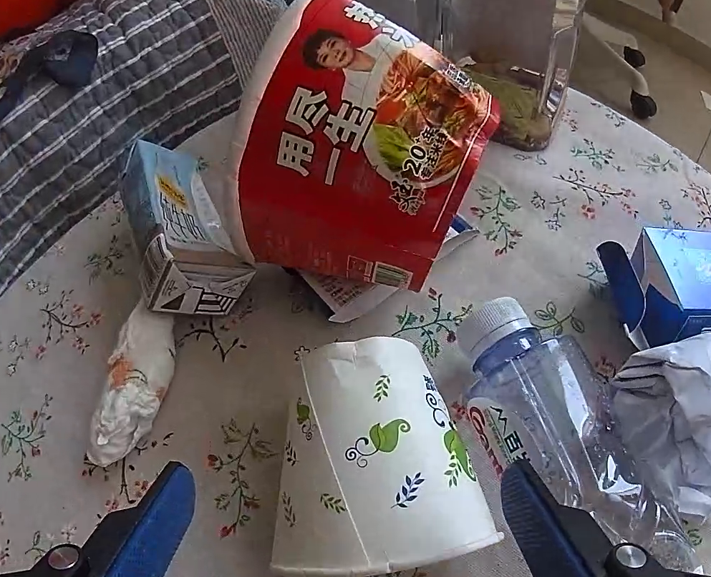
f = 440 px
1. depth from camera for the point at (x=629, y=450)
0.156 m
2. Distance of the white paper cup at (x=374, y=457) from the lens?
0.129 m
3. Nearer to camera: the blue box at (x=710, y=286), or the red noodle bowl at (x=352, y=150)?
the red noodle bowl
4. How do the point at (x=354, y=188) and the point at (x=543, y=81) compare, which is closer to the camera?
the point at (x=354, y=188)
